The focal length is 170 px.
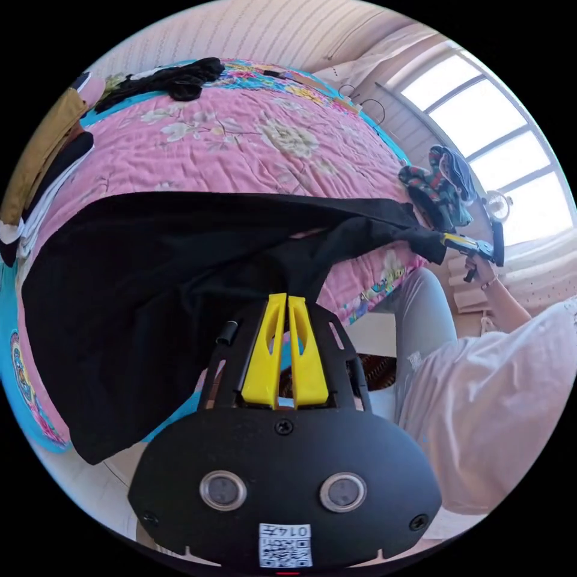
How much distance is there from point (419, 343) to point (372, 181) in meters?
0.501

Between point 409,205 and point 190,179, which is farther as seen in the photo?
point 409,205

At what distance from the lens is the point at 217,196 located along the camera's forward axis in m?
0.202

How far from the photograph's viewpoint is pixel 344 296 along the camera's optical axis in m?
0.300

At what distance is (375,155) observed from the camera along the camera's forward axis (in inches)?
20.21

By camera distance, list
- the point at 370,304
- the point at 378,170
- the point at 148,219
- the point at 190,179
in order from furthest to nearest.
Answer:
the point at 378,170, the point at 370,304, the point at 190,179, the point at 148,219

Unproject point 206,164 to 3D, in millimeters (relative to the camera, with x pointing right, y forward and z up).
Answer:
(-153, 232, 236)

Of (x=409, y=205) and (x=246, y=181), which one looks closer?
(x=246, y=181)

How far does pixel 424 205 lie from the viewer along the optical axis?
19.94 inches

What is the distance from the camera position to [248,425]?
4.6cm

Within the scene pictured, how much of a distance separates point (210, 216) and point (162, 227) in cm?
6.8

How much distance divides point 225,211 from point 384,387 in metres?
0.558

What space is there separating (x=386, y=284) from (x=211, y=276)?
38.5cm

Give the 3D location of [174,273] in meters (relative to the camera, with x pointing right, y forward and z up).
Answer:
(-0.141, 0.177, 0.025)

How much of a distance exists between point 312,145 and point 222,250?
40.6 cm

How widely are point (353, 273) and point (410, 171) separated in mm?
635

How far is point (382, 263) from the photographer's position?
0.358 meters

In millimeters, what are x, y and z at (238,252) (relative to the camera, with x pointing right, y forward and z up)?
(-68, 213, 55)

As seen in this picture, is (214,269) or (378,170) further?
(378,170)

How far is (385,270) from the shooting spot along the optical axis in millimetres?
368

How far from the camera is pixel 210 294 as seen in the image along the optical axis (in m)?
0.192

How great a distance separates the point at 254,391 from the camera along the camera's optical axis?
0.062m

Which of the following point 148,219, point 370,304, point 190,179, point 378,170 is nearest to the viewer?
point 148,219
